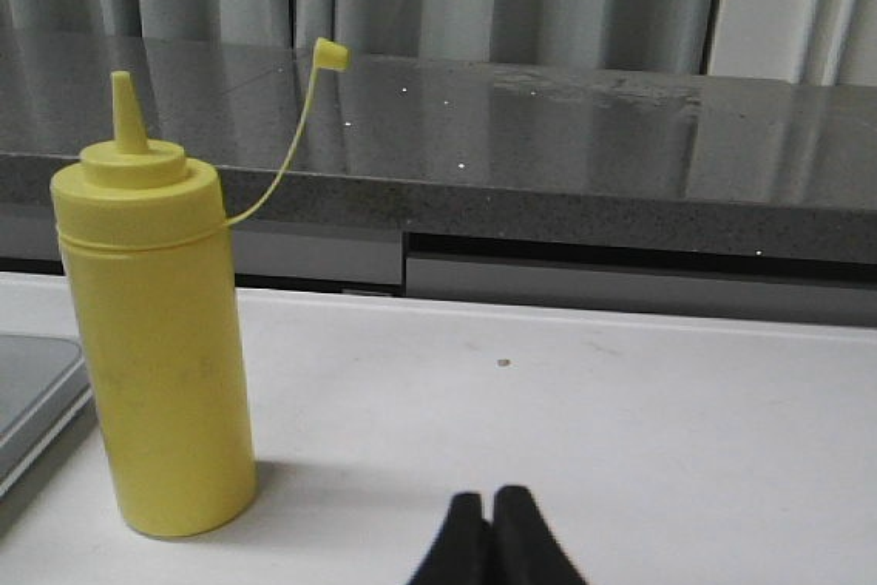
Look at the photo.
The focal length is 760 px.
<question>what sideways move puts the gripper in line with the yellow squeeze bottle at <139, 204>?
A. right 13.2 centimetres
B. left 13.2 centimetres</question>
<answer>B</answer>
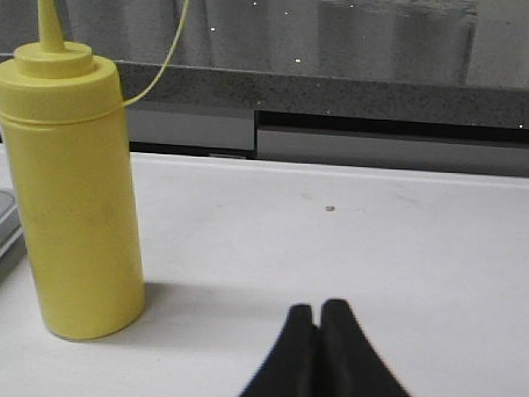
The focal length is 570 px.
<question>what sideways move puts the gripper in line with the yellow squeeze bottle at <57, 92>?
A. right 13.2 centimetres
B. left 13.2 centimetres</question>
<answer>B</answer>
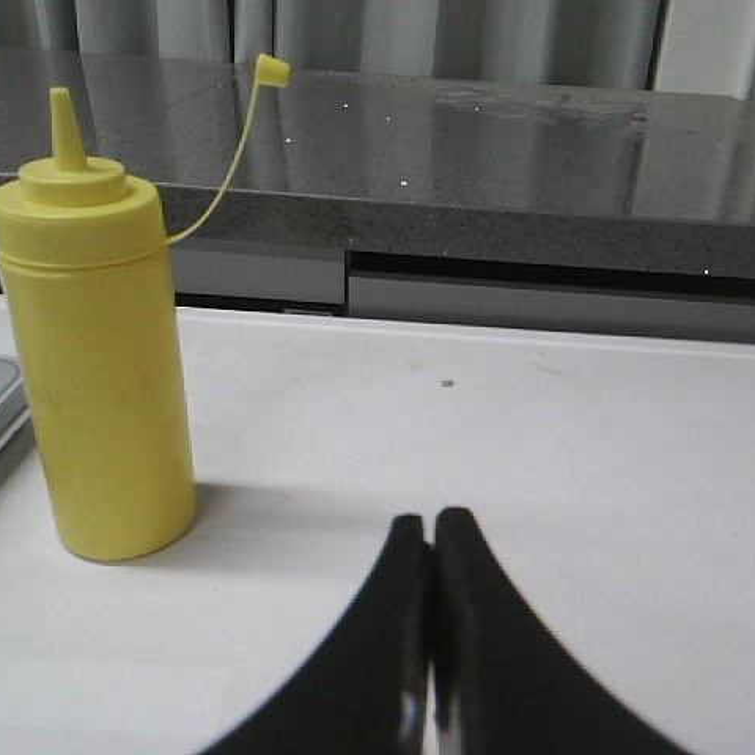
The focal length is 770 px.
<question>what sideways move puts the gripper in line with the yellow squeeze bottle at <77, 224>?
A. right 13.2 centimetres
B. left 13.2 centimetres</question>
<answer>B</answer>
